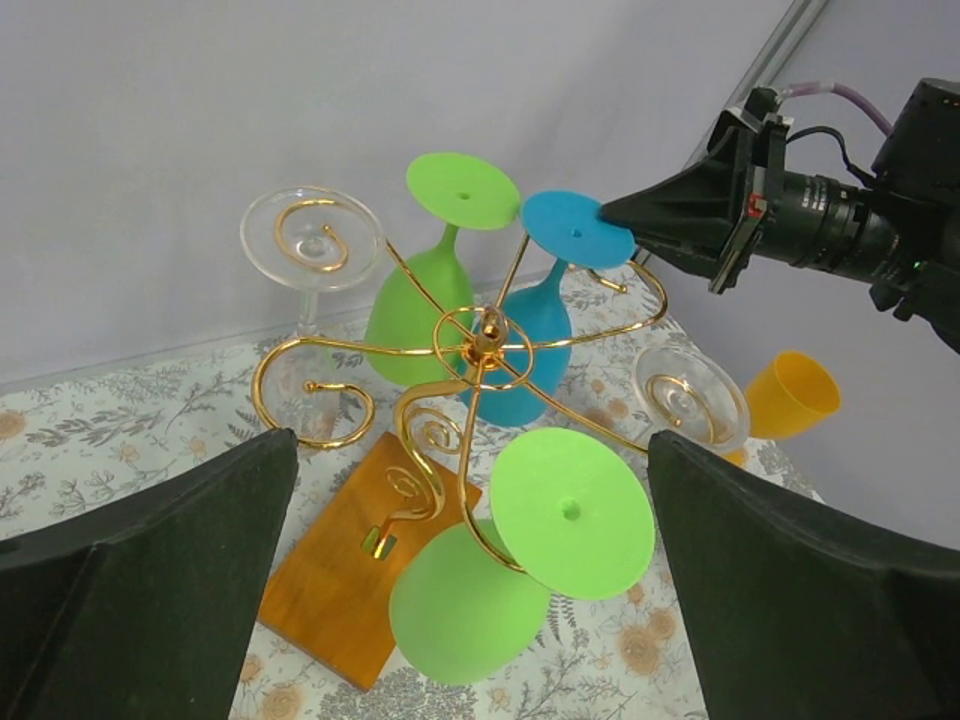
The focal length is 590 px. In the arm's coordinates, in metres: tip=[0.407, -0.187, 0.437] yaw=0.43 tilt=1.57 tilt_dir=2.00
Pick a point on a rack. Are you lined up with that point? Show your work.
Rack: pixel (480, 350)
Going straight down, the gripper lands at: (309, 715)
Offset right in the image ≈ 0.035 m
Offset up in the image ≈ 0.122 m
Image right, in the arm's axes = (cos(yaw), sin(yaw)) = (cos(0.43), sin(0.43)) = (0.909, 0.417)
Image up, in the arm's axes = (-sin(yaw), cos(yaw)) = (-0.417, 0.909)
Move = offset right × image right + offset up × image up = 0.035 × (0.909, 0.417) + 0.122 × (-0.417, 0.909) = (-0.019, 0.125) m
Target = tip + move = (0.407, -0.187) + (-0.019, 0.125) = (0.388, -0.062) m
Distance to move = √((-0.019)² + 0.125²) = 0.126 m
Lined up (within 0.02 m)? 0.126 ≥ 0.02, so no
